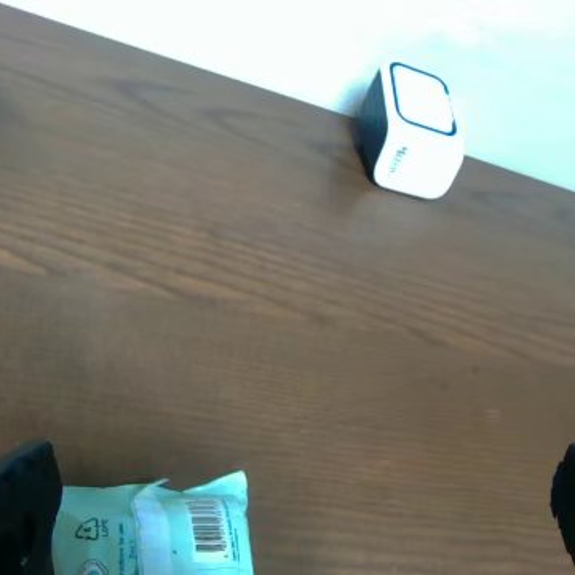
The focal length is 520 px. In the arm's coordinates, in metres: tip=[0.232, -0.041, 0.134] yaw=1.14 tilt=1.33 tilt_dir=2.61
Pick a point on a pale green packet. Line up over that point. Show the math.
Pale green packet: at (134, 529)
Spot straight below the gripper: below the picture
Error right in the picture ≈ -0.018 m
Error up in the picture ≈ 0.034 m
Picture right, in the arm's axes = (cos(yaw), sin(yaw)) = (cos(1.14), sin(1.14)) = (0.418, 0.909)
Picture up, in the arm's axes = (-sin(yaw), cos(yaw)) = (-0.909, 0.418)
Move = error right × picture right + error up × picture up = -0.018 × (0.418, 0.909) + 0.034 × (-0.909, 0.418) = (-0.038, -0.002) m
Target = tip + move = (0.232, -0.041) + (-0.038, -0.002) = (0.194, -0.043) m
Distance to move = √((-0.038)² + (-0.002)²) = 0.038 m
Lined up already (within 0.02 m)? 0.038 ≥ 0.02, so no
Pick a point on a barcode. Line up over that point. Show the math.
Barcode: at (206, 508)
Spot straight below the gripper: below the picture
Error right in the picture ≈ 0.008 m
Error up in the picture ≈ 0.048 m
Picture right, in the arm's axes = (cos(yaw), sin(yaw)) = (cos(1.14), sin(1.14)) = (0.418, 0.909)
Picture up, in the arm's axes = (-sin(yaw), cos(yaw)) = (-0.909, 0.418)
Move = error right × picture right + error up × picture up = 0.008 × (0.418, 0.909) + 0.048 × (-0.909, 0.418) = (-0.040, 0.027) m
Target = tip + move = (0.232, -0.041) + (-0.040, 0.027) = (0.192, -0.014) m
Distance to move = √((-0.040)² + 0.027²) = 0.048 m
Lined up already (within 0.02 m)? 0.048 ≥ 0.02, so no
